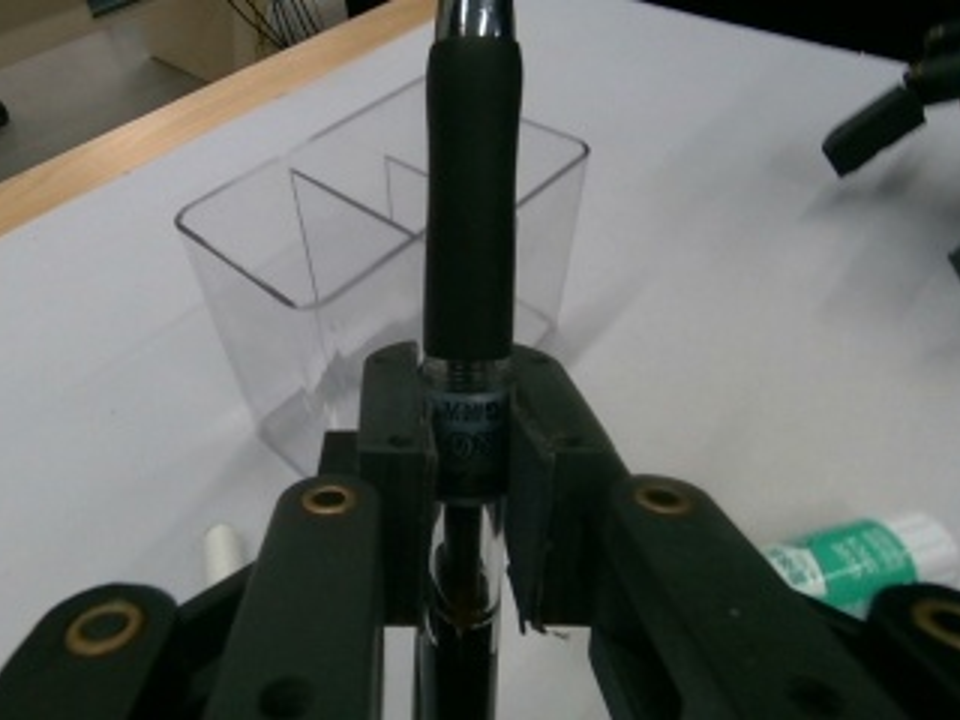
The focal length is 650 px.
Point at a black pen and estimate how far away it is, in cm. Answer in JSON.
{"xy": [472, 64], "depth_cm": 7.6}
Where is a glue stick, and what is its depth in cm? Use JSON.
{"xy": [871, 553], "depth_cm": 18.3}
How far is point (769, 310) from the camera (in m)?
0.283
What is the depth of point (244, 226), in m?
0.206
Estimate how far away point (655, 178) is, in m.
0.355
